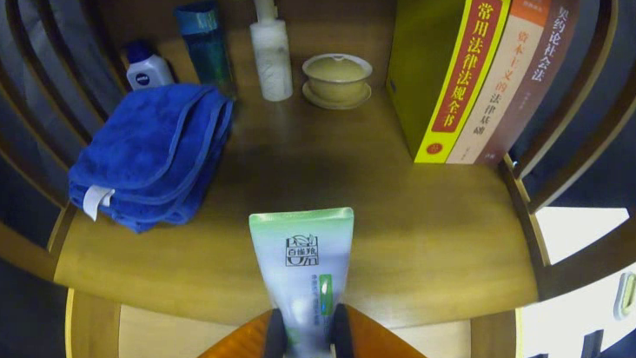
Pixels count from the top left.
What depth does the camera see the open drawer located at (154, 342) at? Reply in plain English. Depth: 0.26 metres.
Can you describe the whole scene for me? A gripper holds a pale green and white tube over a wooden surface. Behind it are a folded blue cloth on the left, several bottles and a lidded bowl-like cup along the back, and three upright books on the right. Curved wooden slats run along both sides.
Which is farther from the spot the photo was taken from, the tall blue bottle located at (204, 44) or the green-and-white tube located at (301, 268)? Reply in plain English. I'd go with the tall blue bottle.
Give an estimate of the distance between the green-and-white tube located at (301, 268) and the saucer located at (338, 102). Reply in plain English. About 0.27 metres.
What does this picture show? It shows a gripper holding a squeeze tube in front of a wooden surface with a towel, toiletry bottles, a lidded cup and some books.
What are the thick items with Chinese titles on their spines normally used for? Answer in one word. Reading
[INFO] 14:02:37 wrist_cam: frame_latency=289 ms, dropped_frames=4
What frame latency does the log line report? The log line reports a frame latency of 289 ms.
